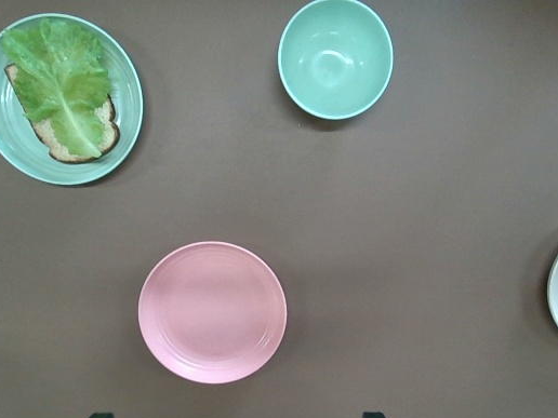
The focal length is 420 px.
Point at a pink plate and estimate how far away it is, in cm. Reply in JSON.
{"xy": [211, 305], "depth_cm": 58.3}
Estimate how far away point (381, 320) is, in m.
0.597
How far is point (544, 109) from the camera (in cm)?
55.2
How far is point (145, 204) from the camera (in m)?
0.558
